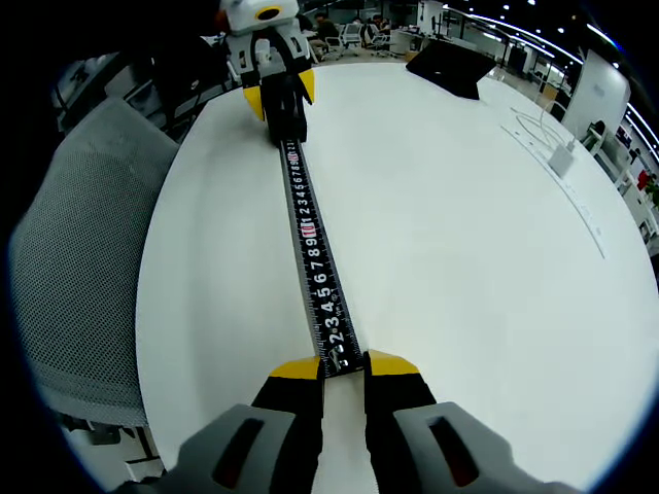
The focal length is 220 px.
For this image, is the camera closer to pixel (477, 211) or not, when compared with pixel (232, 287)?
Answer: Nope.
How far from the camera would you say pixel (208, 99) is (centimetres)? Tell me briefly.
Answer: Roughly 72.9cm from the viewpoint.
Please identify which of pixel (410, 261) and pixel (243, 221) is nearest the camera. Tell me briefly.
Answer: Pixel (410, 261), I think.
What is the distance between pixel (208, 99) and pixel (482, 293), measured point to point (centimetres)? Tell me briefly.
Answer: I'd say 123.3cm.
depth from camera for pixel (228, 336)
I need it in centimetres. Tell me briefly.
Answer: Estimated at 13.6cm.
